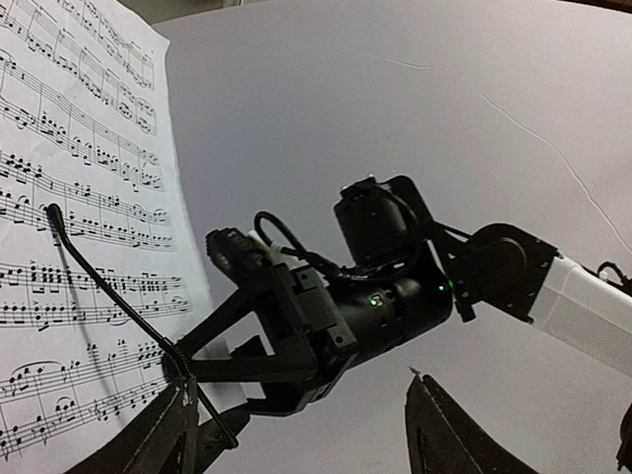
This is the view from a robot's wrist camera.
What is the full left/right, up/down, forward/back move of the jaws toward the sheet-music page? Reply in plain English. You'd move 11.4 centimeters to the left, 5.9 centimeters up and 9.3 centimeters forward.
